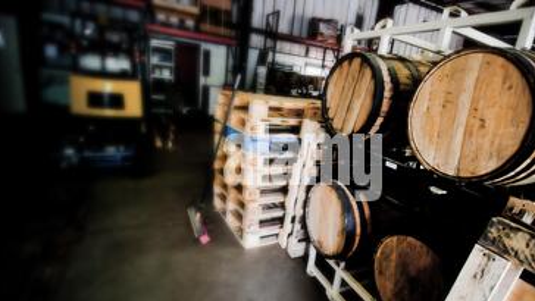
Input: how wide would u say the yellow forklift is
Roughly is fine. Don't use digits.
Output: ninety-nine centimetres
